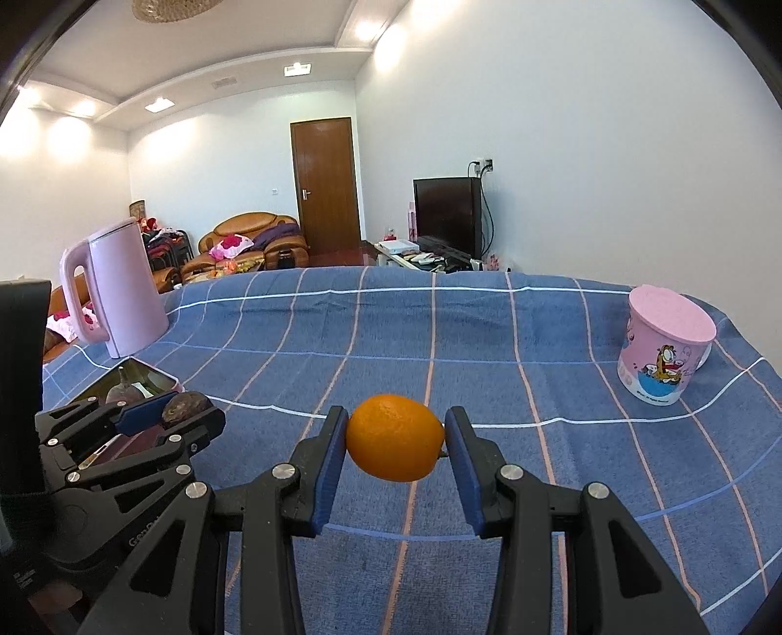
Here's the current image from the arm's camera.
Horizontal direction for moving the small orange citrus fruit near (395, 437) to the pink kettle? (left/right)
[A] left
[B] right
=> A
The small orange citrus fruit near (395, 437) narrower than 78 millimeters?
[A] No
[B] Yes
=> B
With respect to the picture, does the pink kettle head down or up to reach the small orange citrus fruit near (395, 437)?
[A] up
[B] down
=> B
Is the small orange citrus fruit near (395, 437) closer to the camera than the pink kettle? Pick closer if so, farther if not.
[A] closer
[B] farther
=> A
